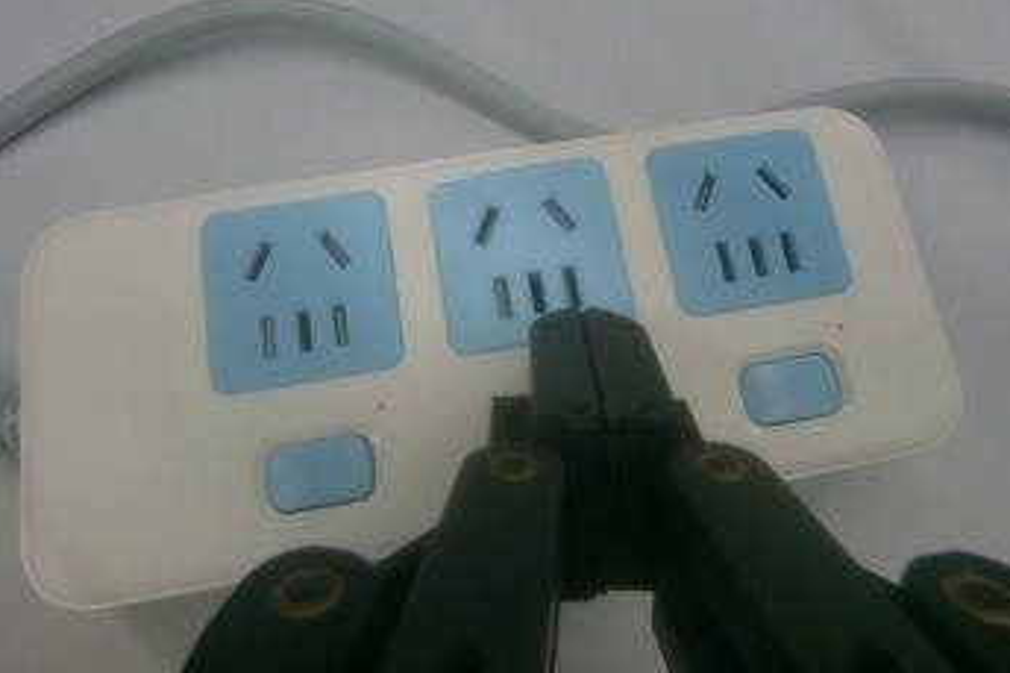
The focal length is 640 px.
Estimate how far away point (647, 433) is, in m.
0.08
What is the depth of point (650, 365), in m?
0.08
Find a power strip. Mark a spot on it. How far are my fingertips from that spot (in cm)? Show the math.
Where the fingertips would meet: at (574, 369), depth ≈ 11.2 cm
Power strip: at (491, 365), depth ≈ 11.1 cm
Ahead = object depth - fingertip depth = 11.1 - 11.2 = -0.1 cm
Right of the fingertips ≈ -1.4 cm
Down from the fingertips ≈ -0.1 cm
Straight-line distance = sqrt(ahead^2 + right^2 + down^2) = sqrt((-0.1)^2 + (-1.4)^2 + (-0.1)^2) = 1.4 cm
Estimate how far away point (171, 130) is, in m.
0.15
